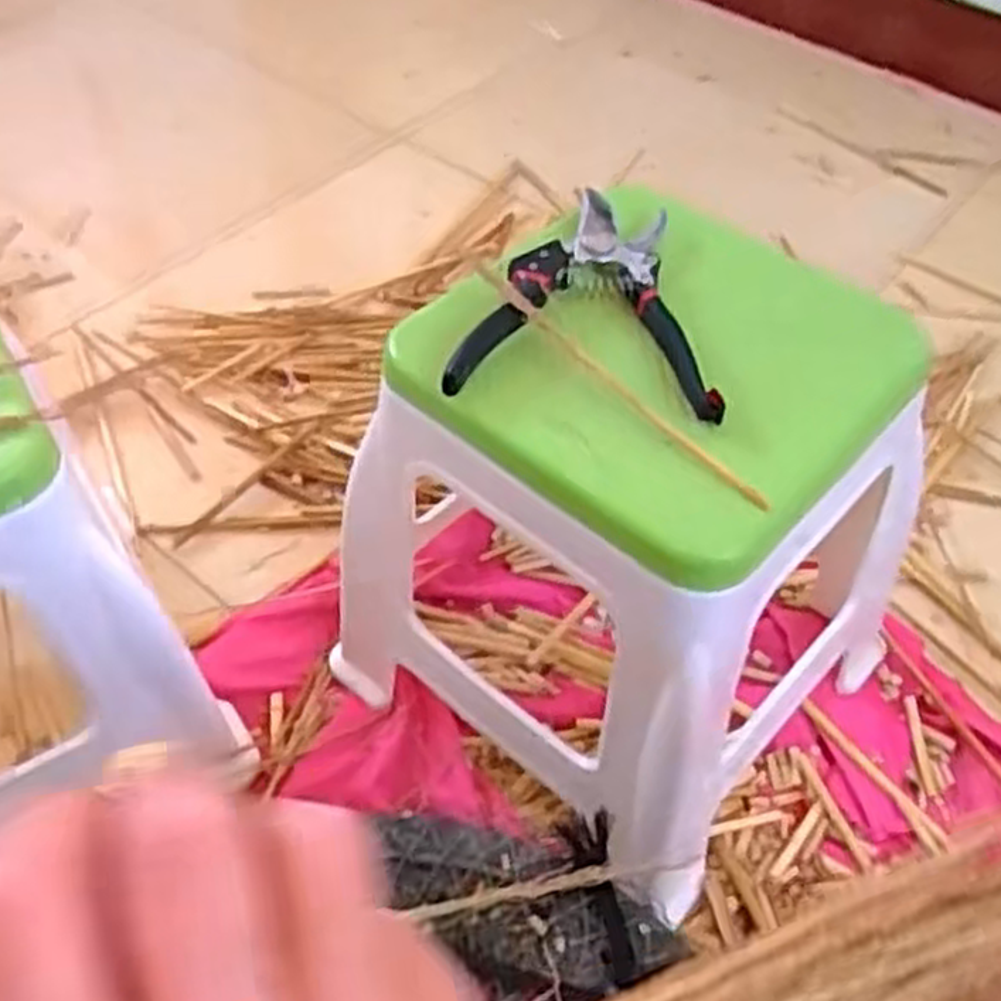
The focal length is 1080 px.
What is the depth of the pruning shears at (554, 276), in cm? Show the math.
Opposite edges: (442, 392), (719, 392)
Physical size across the line of sight ≈ 15.7 cm
Apparent size = 719 − 442 = 277 px
Distance from the camera = focal length × physical size / apparent size = 1080 × 15.7 / 277 = 61.2 cm
